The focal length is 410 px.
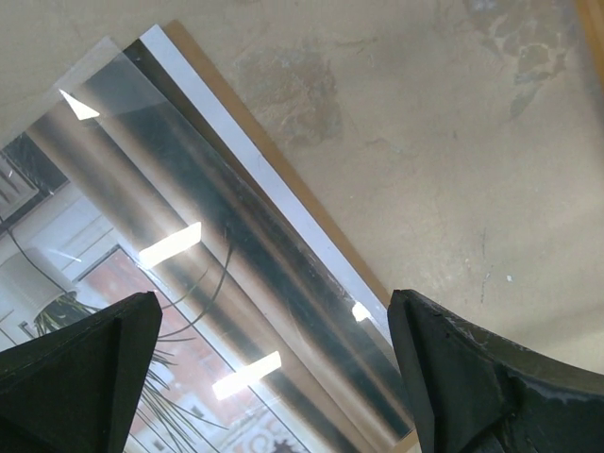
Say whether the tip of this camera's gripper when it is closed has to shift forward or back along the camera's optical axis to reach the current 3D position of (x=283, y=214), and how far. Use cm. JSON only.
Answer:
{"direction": "forward", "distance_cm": 17.7}

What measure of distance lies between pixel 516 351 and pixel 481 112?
0.300 m

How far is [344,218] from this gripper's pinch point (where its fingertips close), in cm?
19.6

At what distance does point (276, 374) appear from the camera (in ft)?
1.114

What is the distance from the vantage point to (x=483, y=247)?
0.355m

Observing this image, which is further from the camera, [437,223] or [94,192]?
[437,223]

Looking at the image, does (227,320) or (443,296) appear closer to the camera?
(227,320)

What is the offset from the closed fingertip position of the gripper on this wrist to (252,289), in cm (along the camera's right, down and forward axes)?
(-3.1, 2.4, 18.0)

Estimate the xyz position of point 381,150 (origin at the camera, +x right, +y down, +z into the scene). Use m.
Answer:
(0.065, -0.062, 0.334)

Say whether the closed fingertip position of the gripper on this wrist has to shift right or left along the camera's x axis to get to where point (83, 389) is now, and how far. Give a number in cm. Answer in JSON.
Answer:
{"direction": "left", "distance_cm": 4.2}

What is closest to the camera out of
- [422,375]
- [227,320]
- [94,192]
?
[422,375]

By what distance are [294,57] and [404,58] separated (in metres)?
0.089

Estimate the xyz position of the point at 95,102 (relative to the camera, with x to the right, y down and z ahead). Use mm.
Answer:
(-153, -92, 297)

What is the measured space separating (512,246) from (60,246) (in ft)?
1.228

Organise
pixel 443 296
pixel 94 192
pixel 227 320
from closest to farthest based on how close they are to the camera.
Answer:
pixel 94 192 → pixel 227 320 → pixel 443 296

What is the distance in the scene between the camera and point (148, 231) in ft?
1.022

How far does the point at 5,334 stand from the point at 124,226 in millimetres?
125

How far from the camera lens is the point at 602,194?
365 mm

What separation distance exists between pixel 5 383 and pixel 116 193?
25.8cm

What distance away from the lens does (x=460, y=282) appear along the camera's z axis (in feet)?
1.167

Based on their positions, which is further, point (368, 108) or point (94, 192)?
point (368, 108)

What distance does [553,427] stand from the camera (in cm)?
6.0

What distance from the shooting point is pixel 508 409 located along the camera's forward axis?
0.073m

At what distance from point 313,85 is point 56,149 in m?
0.201

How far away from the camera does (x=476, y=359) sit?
85 mm

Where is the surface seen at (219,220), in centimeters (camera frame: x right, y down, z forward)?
(-6.5, -0.5, 31.8)

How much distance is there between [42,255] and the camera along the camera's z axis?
303mm
